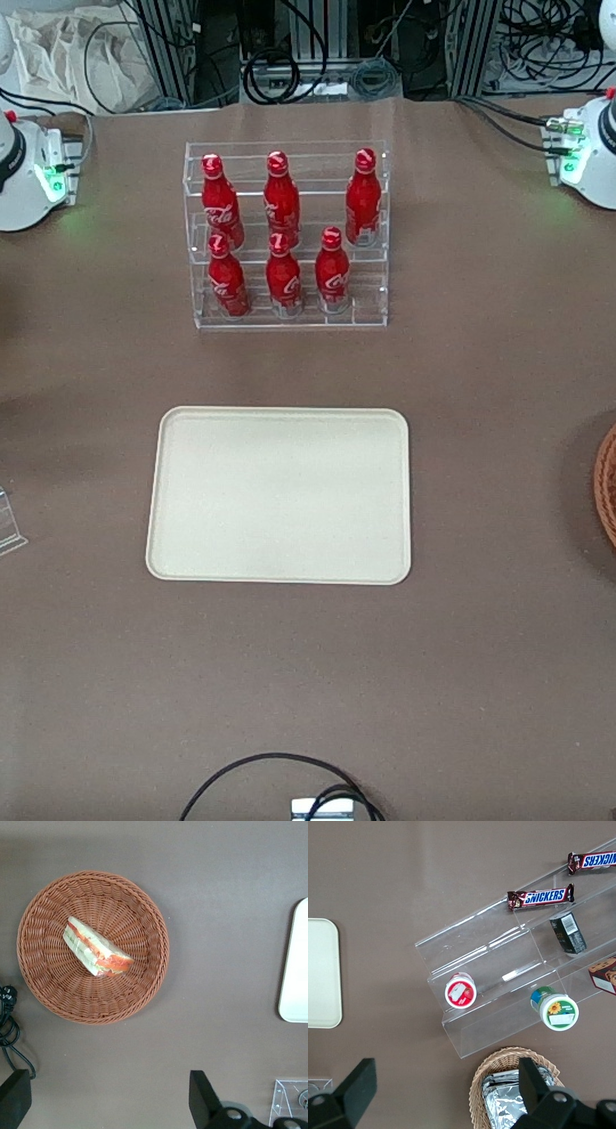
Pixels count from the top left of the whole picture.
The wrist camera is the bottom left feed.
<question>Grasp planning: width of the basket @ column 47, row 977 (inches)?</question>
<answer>11.4 in</answer>
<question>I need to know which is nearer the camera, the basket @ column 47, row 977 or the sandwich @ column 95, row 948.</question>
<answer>The sandwich</answer>
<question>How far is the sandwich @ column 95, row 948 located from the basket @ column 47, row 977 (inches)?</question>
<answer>6.3 in</answer>
